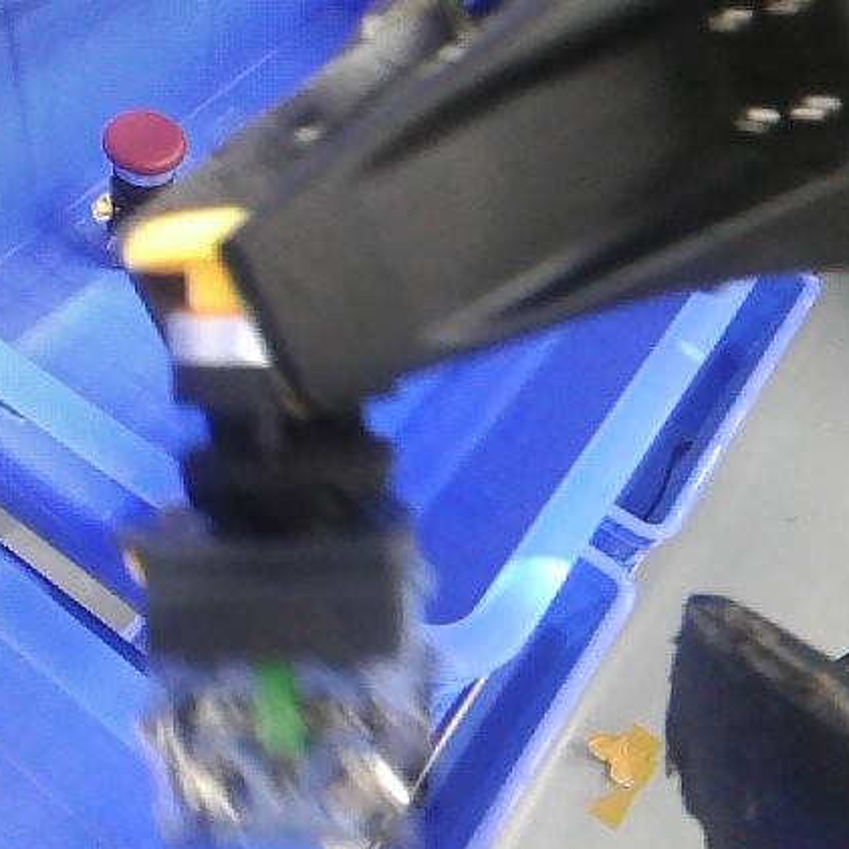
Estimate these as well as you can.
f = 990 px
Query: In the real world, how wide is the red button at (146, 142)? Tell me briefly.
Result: The real width of the red button at (146, 142) is roughly 1.5 in.
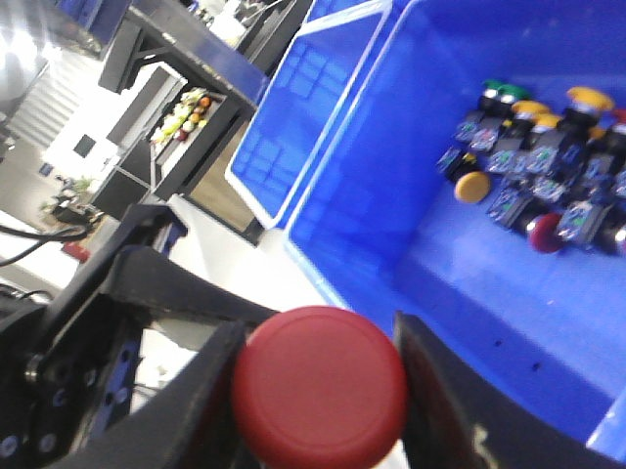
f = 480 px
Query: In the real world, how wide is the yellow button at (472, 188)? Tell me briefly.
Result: The real width of the yellow button at (472, 188) is roughly 1.5 in.
